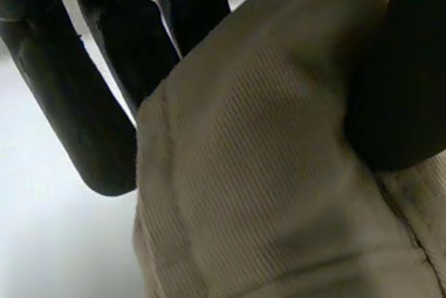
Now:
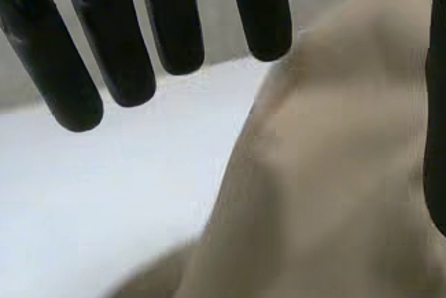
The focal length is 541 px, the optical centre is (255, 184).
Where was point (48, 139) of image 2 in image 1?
out of view
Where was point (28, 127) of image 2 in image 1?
out of view
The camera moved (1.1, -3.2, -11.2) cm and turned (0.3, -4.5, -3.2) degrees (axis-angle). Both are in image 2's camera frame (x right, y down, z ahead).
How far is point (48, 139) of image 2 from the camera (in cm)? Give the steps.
Match in image 1: out of view, so can't triangulate
Depth by eye ≈ 58.6 cm
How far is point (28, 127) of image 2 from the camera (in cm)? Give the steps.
Match in image 1: out of view, so can't triangulate
Depth by eye ≈ 63.0 cm
